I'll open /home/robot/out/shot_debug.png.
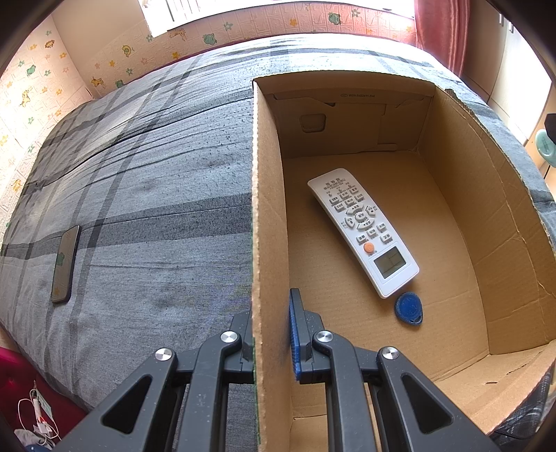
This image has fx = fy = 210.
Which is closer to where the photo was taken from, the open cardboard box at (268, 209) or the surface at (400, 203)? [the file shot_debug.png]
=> open cardboard box at (268, 209)
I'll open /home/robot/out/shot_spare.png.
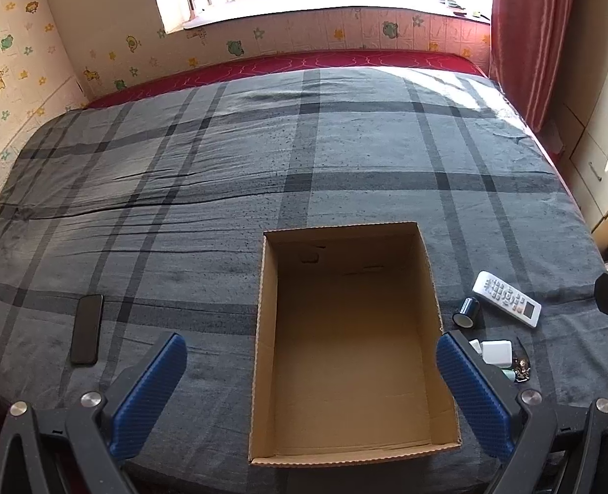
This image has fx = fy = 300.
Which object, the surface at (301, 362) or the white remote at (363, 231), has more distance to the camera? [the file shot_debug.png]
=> white remote at (363, 231)
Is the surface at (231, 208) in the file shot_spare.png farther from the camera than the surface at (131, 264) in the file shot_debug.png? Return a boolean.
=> True
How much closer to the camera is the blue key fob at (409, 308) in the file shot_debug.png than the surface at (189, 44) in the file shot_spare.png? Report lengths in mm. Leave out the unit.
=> 964
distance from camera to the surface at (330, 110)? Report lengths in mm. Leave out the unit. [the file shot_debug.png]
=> 200
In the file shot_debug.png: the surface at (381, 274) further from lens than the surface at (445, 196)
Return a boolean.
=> False
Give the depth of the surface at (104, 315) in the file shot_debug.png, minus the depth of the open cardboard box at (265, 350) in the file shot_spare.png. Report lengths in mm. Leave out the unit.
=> -144
